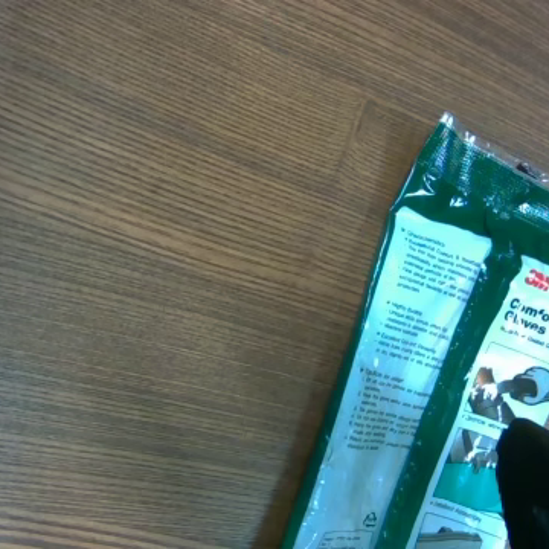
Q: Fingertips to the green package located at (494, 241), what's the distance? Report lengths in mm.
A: 201 millimeters
